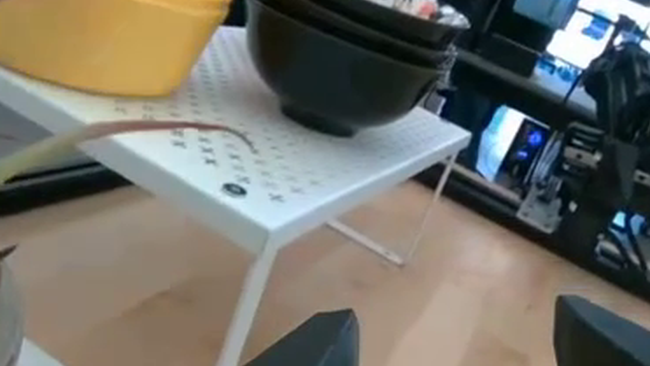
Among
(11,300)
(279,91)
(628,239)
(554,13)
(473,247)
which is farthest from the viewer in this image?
(554,13)

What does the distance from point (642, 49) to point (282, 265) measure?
21.67 inches

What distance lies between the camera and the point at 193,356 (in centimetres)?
32.4

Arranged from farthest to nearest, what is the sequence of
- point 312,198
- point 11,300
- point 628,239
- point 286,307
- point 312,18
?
point 628,239 > point 286,307 > point 312,18 > point 312,198 > point 11,300

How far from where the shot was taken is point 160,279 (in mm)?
379

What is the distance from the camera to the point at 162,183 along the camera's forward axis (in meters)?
0.211

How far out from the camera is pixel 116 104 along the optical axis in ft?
0.817

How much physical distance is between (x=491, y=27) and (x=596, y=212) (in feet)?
2.091

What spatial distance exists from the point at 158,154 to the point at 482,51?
107.1 cm

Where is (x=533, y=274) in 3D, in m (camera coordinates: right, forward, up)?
(0.231, 0.601, -0.101)

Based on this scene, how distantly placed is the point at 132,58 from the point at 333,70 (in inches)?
3.45

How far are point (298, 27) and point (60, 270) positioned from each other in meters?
0.210

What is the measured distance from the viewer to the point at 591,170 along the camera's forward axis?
21.00 inches

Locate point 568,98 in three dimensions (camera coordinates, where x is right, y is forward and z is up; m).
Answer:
(0.471, 1.055, 0.163)

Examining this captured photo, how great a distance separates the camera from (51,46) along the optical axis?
23.3 centimetres

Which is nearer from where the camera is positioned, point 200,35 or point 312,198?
point 312,198

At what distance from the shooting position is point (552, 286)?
58.7cm

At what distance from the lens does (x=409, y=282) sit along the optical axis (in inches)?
19.08

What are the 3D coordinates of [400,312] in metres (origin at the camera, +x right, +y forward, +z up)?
(0.060, 0.436, -0.102)

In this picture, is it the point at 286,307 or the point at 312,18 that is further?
the point at 286,307

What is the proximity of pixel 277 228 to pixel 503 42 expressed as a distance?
107.8cm

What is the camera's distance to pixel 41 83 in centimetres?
24.1
